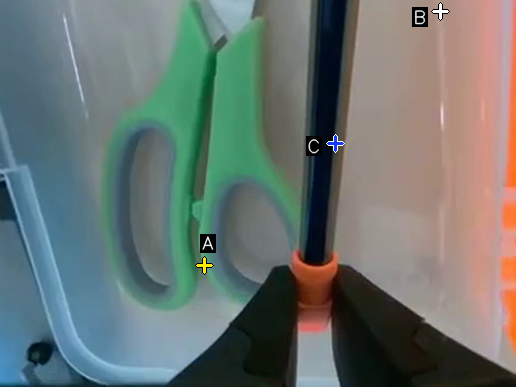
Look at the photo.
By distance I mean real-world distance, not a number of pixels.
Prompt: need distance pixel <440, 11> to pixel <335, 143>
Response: 2.6 inches

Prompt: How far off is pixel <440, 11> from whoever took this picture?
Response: Approximately 4.8 inches.

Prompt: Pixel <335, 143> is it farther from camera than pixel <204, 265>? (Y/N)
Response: N

